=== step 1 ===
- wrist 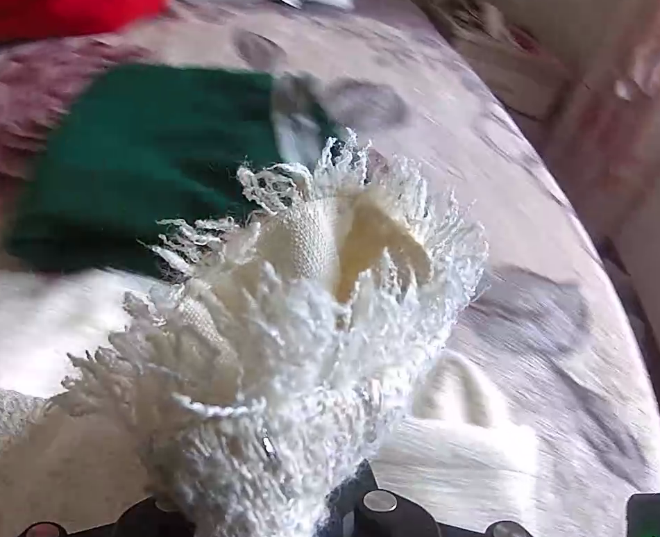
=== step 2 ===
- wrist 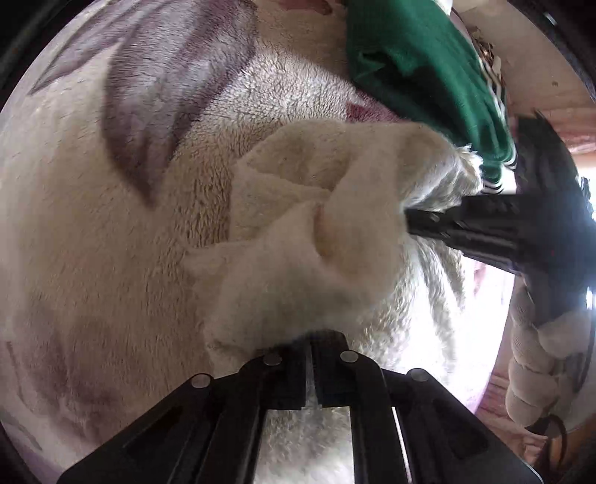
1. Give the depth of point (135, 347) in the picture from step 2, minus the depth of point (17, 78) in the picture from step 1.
-41.9 cm
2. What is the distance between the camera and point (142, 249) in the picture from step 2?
roughly 10.9 cm
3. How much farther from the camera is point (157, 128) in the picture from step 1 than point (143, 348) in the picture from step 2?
26.7 cm
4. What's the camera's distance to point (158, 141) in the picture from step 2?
roughly 11.1 cm
